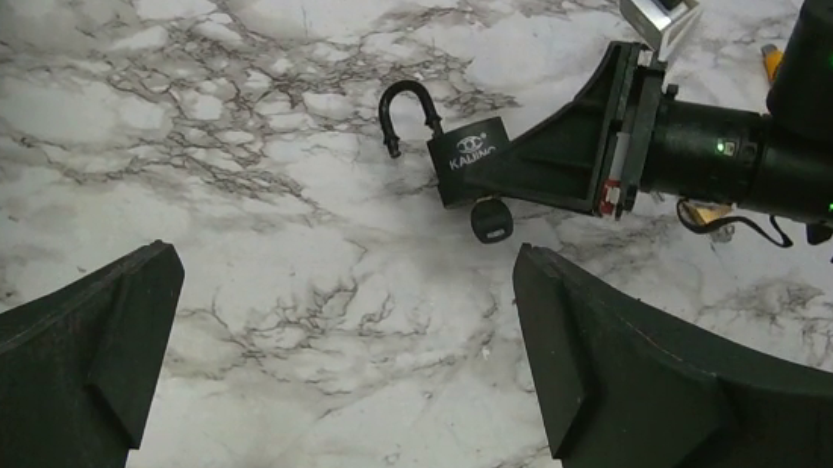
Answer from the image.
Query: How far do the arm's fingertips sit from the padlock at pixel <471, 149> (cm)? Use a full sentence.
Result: The padlock at pixel <471, 149> lies roughly 25.3 centimeters from the fingertips.
